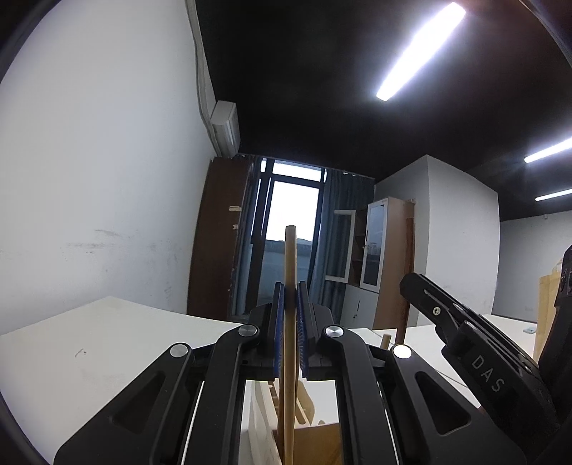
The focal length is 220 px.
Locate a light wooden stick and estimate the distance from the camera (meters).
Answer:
(290, 315), 0.112 meters

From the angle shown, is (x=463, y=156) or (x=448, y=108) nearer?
(x=448, y=108)

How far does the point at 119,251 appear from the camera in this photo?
80.2 cm

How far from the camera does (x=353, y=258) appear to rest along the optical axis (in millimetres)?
2752

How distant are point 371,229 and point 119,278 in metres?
2.390

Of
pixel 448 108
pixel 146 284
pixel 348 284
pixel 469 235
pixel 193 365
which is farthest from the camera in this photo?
pixel 348 284

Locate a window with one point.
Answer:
[293,202]

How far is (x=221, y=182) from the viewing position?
2103mm

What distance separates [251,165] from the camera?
2.175 meters

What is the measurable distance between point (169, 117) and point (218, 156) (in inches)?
53.40

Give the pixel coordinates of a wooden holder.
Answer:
(315,440)

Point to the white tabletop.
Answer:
[107, 343]

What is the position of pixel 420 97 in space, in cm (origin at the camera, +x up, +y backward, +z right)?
(126.9, -141.9, 119.0)

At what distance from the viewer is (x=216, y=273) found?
6.709ft

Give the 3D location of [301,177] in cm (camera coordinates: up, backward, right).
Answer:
(92.3, -327.4, 18.4)

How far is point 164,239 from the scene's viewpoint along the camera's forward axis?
1.349m

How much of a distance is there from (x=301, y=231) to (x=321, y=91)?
1981 millimetres

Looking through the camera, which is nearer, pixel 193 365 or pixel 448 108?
pixel 193 365

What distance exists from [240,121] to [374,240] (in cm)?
207.6

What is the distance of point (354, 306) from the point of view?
248.4 centimetres

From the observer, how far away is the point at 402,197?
2440 millimetres
